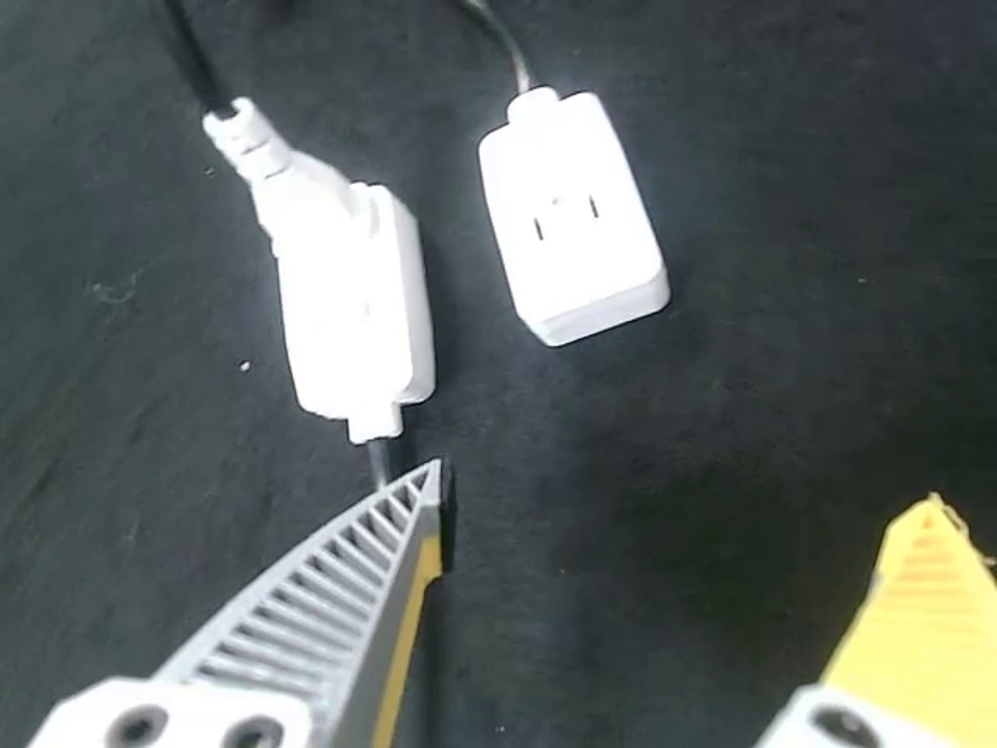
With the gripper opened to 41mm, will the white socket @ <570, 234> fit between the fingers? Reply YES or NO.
YES
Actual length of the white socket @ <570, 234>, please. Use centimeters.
around 5.6cm
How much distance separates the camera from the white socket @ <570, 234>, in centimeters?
around 14.6cm
